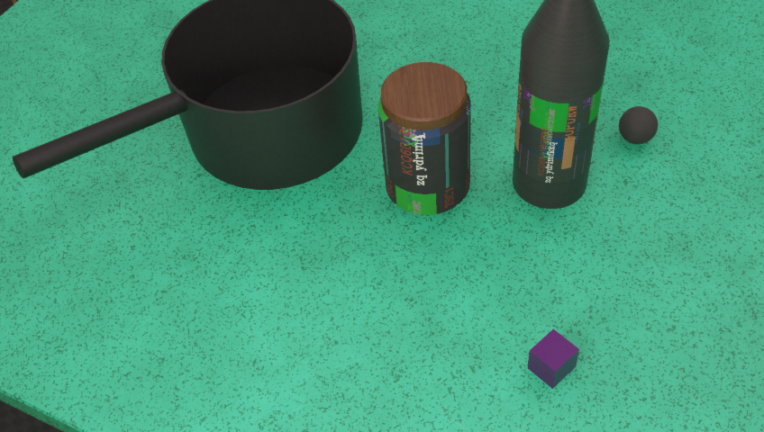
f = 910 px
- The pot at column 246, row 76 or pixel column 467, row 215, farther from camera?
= pot at column 246, row 76
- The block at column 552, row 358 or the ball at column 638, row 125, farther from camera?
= ball
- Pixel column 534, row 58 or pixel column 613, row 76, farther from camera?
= pixel column 613, row 76
